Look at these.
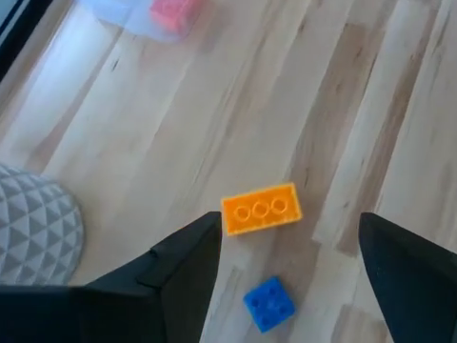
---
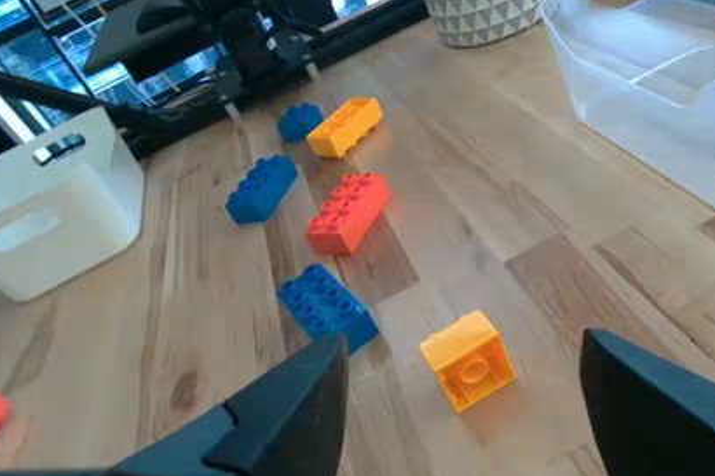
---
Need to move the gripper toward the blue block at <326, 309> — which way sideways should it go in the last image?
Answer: Left.
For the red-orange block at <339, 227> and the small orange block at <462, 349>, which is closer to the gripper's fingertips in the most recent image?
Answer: The small orange block.
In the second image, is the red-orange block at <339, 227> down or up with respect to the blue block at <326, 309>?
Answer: Up.
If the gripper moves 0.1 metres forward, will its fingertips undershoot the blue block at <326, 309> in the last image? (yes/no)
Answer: Yes.
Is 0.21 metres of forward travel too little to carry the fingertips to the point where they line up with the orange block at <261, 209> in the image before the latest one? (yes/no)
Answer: No.
